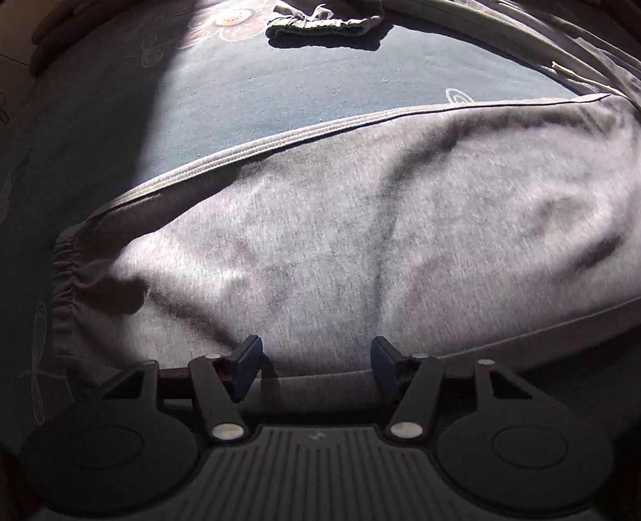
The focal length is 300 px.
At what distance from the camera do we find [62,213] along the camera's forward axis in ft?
0.726

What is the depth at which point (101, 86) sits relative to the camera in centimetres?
30.2

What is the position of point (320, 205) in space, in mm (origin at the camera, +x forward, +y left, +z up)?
(191, 0, 35)

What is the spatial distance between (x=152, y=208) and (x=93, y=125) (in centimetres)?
20.7

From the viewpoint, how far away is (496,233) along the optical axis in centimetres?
17.3

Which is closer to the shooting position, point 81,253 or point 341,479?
point 341,479

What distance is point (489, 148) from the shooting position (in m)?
0.195

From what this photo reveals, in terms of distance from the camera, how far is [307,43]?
0.261 metres

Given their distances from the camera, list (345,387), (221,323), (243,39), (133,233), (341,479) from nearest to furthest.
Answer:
1. (341,479)
2. (345,387)
3. (221,323)
4. (133,233)
5. (243,39)

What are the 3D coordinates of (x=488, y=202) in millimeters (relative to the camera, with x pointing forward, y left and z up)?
(180, -112, 40)

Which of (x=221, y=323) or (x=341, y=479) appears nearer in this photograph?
(x=341, y=479)

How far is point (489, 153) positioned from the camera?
0.636 ft

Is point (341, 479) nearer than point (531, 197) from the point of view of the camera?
Yes

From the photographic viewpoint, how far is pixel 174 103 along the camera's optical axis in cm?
24.9

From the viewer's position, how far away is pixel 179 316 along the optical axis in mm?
175

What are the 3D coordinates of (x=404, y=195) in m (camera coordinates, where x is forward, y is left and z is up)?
(0.187, -0.054, 0.042)

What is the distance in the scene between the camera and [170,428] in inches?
2.22

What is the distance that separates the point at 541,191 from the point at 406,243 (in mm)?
118

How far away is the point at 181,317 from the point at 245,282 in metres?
0.047

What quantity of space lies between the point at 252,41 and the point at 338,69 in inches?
4.84

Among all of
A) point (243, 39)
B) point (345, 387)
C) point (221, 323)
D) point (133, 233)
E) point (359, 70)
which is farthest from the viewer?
point (243, 39)

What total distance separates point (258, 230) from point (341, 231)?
0.052 meters

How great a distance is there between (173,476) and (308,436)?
0.030 m
